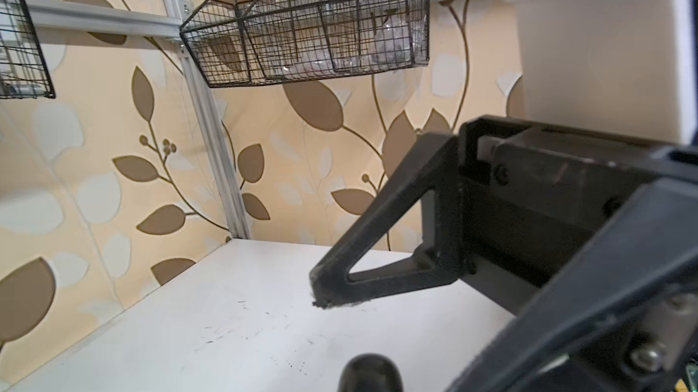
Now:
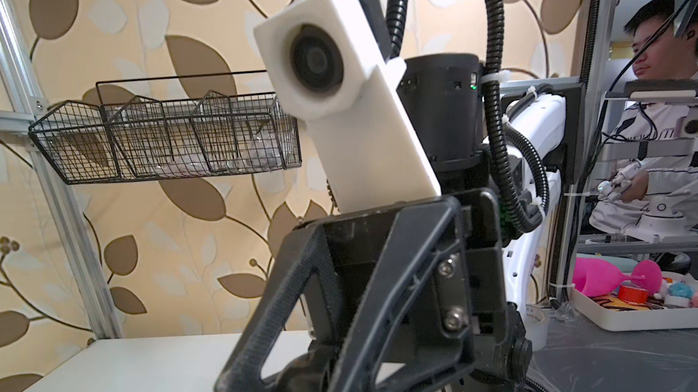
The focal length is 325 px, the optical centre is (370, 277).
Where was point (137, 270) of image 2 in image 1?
[263, 178]
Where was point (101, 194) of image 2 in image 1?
[235, 101]
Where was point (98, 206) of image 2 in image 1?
[233, 114]
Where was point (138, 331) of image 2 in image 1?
[263, 235]
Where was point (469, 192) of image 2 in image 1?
moved
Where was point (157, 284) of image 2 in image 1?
[279, 193]
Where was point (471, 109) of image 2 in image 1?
moved
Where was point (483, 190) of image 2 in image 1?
moved
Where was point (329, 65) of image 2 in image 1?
moved
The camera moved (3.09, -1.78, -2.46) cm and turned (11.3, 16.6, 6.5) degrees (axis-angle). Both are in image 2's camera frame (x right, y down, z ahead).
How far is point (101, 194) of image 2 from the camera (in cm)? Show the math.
Same point in image 1: (235, 101)
Lens distortion: small, but non-square pixels can throw off triangulation
Depth by eye ≈ 67.1 cm
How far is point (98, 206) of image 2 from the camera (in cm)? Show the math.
Same point in image 1: (233, 114)
Lens distortion: small, but non-square pixels can throw off triangulation
Depth by eye ≈ 67.9 cm
